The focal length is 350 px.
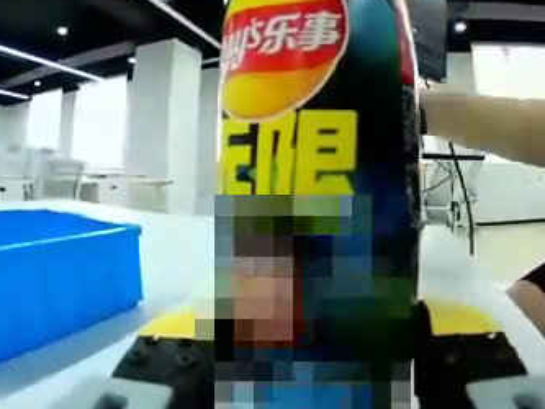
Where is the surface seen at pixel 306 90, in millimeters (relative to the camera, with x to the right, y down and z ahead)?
(9, -29, 85)

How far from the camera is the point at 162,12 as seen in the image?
12.059 feet

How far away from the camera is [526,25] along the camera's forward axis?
311.6cm

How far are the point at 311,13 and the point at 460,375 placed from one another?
100 mm

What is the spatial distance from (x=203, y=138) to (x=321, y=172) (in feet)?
17.287

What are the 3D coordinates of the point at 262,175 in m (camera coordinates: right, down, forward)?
(-0.003, -0.007, 0.088)

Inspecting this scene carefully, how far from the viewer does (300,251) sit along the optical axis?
87 millimetres

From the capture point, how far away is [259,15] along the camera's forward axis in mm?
85

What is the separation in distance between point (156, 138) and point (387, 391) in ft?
14.936

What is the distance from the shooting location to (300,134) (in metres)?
0.084

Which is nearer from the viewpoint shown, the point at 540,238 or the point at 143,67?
the point at 540,238

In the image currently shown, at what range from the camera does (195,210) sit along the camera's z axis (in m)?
4.821

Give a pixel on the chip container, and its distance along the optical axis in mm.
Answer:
(313, 185), 85 mm

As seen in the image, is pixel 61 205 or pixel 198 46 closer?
pixel 61 205

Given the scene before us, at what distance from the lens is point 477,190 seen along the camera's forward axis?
151.13 inches

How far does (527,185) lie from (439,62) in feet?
12.928

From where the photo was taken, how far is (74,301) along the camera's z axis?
0.723 ft

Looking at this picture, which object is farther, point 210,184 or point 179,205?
point 210,184
